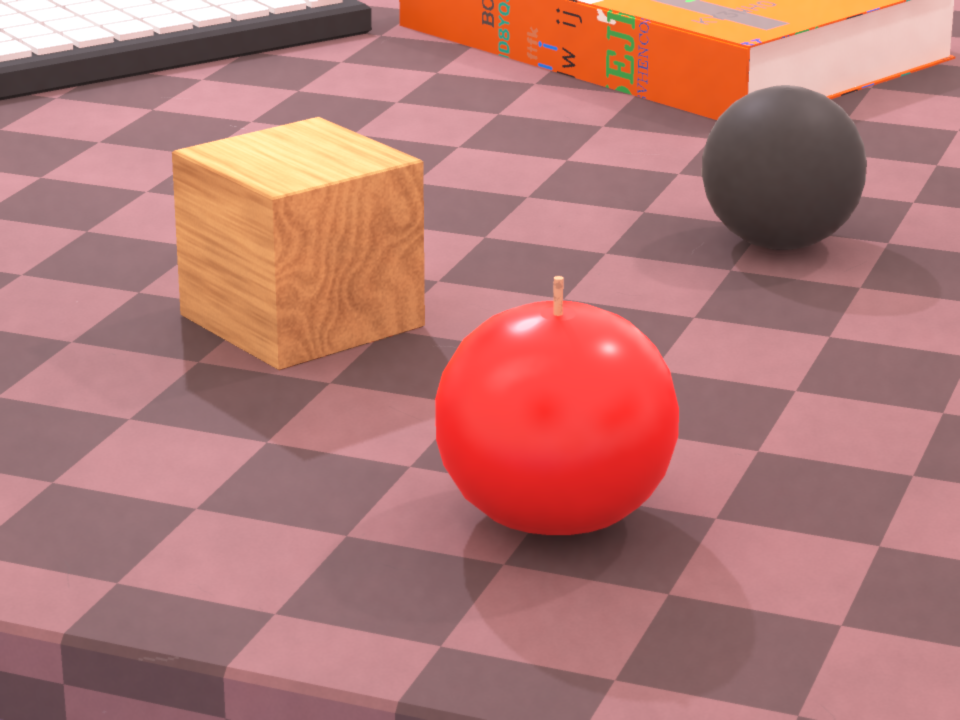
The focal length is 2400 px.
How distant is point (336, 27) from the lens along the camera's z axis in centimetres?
107.5

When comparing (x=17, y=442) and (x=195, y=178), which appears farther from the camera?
(x=195, y=178)

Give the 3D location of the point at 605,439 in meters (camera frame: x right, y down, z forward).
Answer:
(0.032, 0.020, 0.610)

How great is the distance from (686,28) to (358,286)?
27.6cm

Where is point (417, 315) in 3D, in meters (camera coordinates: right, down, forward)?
(-0.020, -0.014, 0.770)

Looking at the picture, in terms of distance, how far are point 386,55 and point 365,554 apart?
46.2 centimetres

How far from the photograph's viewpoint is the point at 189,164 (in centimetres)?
75.2

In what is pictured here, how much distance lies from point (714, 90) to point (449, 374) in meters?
0.371

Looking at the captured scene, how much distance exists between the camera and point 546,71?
1.033 m

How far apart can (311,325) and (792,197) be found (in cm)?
17.4

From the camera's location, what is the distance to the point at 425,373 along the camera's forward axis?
740 millimetres

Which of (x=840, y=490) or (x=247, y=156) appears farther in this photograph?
(x=247, y=156)

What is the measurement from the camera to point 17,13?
106.4 centimetres

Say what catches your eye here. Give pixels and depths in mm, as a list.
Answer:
- block [300, 240]: 730 mm

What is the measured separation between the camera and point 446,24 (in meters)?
1.075

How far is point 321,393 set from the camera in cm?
72.6

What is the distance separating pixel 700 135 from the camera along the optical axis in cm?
95.3

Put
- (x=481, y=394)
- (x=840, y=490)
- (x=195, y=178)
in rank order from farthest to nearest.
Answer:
(x=195, y=178) > (x=840, y=490) > (x=481, y=394)
